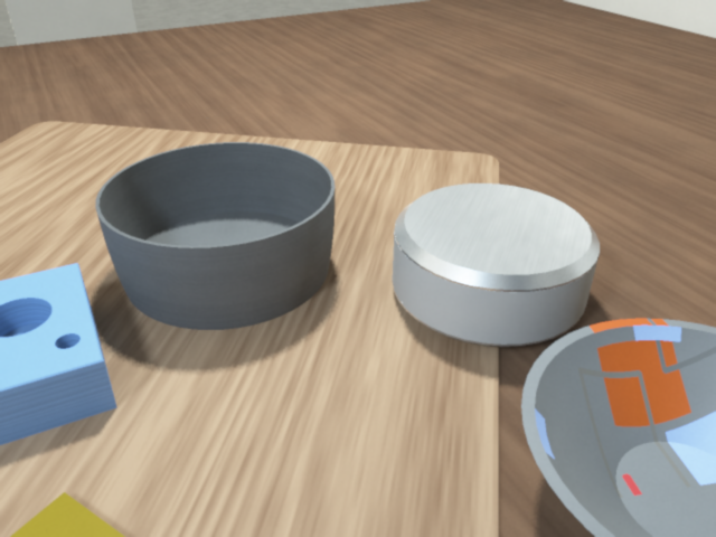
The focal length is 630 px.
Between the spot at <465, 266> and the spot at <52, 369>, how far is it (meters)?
0.149 metres
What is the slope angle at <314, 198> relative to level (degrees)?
86 degrees
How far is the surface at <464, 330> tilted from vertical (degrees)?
0 degrees
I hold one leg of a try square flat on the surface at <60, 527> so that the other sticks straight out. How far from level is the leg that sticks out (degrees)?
90 degrees
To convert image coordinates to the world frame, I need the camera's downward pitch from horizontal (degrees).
34 degrees
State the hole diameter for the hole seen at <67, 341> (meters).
0.008 metres
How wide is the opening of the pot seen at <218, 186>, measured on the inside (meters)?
0.099 metres
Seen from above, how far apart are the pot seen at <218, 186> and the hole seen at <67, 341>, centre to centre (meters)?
0.091 metres
